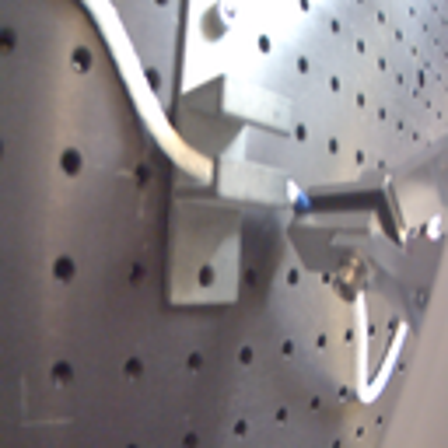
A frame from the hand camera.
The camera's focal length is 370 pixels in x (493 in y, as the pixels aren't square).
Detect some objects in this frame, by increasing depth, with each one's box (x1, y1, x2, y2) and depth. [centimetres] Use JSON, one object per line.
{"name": "white cable", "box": [80, 0, 214, 186], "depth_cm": 10.3}
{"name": "gray metal bracket", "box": [168, 77, 290, 304], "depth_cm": 12.9}
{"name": "white cable", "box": [354, 290, 410, 402], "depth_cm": 19.7}

